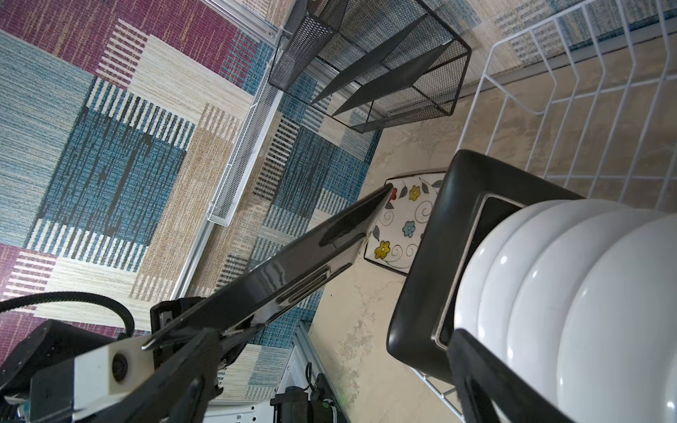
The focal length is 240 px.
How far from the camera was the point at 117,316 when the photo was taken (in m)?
0.616

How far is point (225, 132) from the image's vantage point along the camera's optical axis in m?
0.668

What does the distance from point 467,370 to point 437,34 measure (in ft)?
1.682

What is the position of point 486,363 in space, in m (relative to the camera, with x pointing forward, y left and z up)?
(0.073, -0.047, -0.045)

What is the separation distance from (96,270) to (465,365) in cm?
81.4

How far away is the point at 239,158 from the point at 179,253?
0.296 metres

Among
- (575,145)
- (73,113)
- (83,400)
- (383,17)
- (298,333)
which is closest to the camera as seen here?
(83,400)

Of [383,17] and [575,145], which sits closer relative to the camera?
[575,145]

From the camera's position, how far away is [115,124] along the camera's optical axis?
1.853ft

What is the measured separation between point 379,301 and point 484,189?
0.393m

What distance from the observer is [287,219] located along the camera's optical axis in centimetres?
77.3

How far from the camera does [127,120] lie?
1.880ft

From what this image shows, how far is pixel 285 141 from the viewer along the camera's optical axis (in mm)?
737

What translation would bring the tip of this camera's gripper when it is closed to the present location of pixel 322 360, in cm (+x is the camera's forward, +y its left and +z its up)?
(56.4, 3.4, -34.2)

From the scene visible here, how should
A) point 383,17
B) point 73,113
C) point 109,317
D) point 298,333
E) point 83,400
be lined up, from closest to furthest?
1. point 83,400
2. point 383,17
3. point 73,113
4. point 109,317
5. point 298,333

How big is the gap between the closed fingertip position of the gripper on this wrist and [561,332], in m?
0.156

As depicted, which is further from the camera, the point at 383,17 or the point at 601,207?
the point at 383,17

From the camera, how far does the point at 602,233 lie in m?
0.163

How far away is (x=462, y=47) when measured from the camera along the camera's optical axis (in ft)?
1.437

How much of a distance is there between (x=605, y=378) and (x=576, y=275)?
0.054 meters

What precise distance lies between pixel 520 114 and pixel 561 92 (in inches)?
2.16

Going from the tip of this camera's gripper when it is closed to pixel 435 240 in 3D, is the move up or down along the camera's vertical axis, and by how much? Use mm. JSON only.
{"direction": "up", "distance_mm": 23}

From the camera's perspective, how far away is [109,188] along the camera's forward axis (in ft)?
1.886

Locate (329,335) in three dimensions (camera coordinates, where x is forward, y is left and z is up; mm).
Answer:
(667, 16, -333)

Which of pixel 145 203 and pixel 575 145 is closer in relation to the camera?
pixel 575 145

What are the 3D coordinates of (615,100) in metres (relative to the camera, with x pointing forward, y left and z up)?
(0.308, -0.364, 0.131)

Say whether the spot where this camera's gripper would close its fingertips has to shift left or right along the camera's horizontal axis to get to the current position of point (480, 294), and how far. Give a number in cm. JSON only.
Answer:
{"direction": "right", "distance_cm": 12.2}
